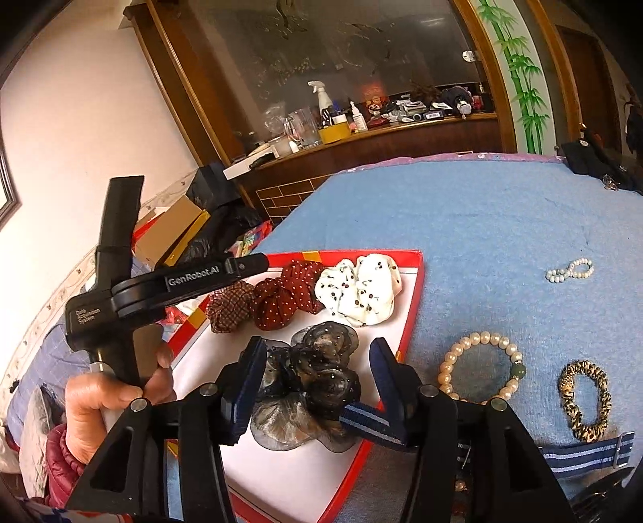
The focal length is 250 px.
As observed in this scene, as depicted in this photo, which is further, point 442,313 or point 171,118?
point 171,118

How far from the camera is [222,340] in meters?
0.278

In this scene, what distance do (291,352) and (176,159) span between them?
1732mm

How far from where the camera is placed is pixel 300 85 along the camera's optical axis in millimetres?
823

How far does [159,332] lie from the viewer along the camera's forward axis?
15.3 centimetres

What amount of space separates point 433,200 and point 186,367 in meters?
0.435

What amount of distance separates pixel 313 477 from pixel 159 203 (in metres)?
1.647

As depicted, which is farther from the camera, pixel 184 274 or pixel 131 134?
pixel 131 134

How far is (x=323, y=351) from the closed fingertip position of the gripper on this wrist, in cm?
2.7

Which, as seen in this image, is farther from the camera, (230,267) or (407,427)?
(230,267)

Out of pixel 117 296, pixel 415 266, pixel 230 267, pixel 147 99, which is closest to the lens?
pixel 117 296

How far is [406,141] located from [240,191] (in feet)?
3.013

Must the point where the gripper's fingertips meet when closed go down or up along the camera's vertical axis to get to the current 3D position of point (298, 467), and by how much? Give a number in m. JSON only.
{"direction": "down", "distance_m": 0.097}

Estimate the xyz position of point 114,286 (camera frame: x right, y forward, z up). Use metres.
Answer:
(-0.118, 0.109, -0.005)

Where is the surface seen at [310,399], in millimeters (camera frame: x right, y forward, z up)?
(-4, 142, -76)

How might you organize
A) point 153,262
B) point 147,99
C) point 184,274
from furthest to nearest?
point 147,99
point 153,262
point 184,274

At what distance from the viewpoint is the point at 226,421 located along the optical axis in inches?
2.68

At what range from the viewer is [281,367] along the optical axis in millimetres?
162

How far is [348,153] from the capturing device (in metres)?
0.760

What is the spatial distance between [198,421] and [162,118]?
74.38 inches

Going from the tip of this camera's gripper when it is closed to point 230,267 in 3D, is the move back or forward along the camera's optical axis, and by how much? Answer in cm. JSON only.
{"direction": "forward", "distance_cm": 3.0}

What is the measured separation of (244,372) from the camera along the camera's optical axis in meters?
0.087

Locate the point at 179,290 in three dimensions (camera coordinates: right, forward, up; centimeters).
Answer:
(-8.3, 13.2, -0.8)

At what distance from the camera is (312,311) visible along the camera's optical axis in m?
0.254

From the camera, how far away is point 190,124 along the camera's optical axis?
1.125 m

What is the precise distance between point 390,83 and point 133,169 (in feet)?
4.865

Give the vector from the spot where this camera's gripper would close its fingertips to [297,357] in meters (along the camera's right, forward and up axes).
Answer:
(-0.014, 0.023, -0.014)
